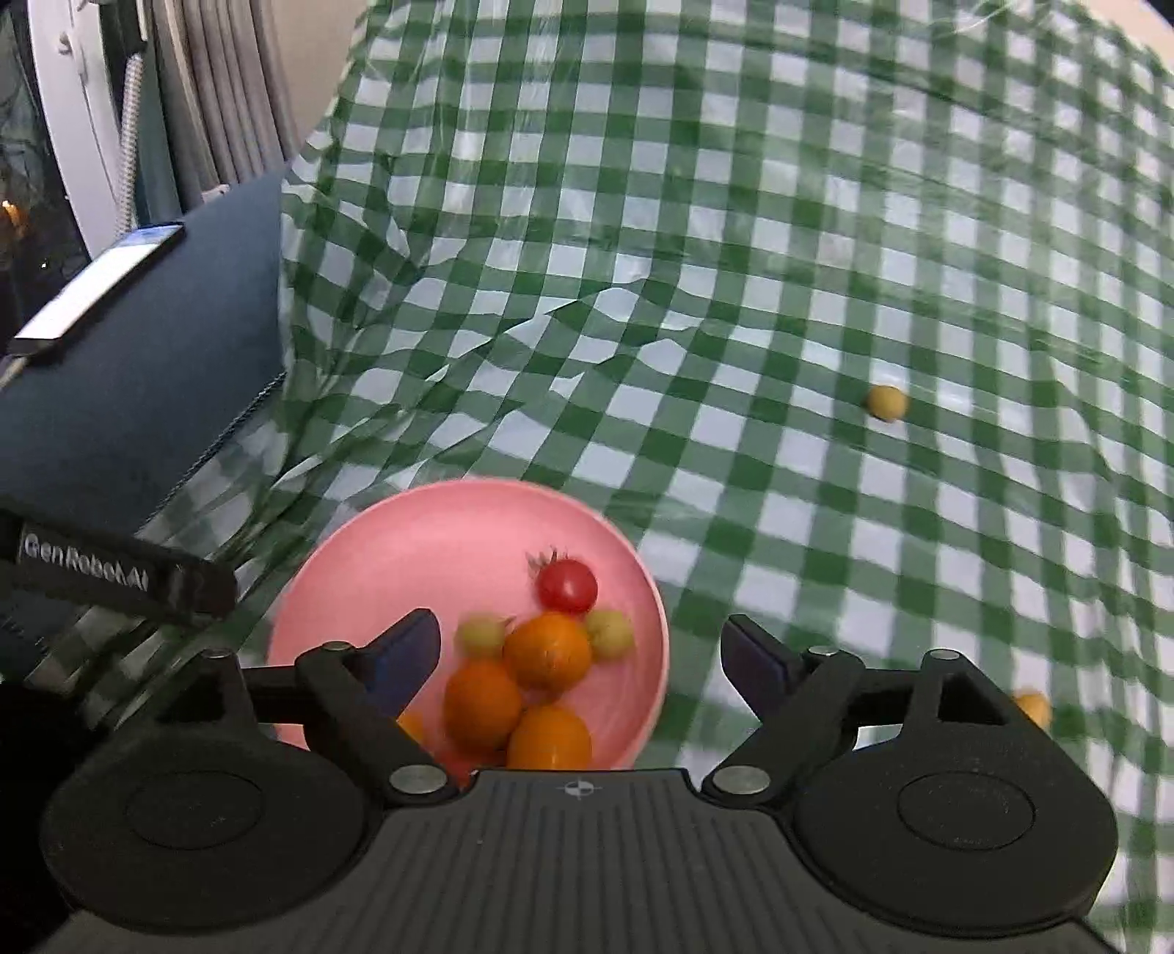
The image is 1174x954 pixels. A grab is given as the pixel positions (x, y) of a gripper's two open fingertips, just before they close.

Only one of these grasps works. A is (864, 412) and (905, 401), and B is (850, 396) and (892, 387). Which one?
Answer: A

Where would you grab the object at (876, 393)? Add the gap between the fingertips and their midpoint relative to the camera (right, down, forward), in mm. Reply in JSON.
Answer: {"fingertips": [[845, 387], [922, 418]], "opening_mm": 67, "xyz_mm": [235, -67, 374]}

